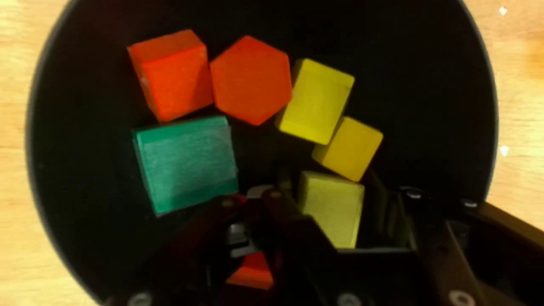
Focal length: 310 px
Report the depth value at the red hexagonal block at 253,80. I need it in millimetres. Close to 132 mm.
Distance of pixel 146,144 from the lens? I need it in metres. Its depth is about 0.131 m.
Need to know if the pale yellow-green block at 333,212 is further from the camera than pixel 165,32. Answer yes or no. Yes.
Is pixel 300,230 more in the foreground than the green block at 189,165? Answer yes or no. Yes.
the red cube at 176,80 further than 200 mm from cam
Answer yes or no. No.
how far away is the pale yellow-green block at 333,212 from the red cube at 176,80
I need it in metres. Estimated: 0.096 m.
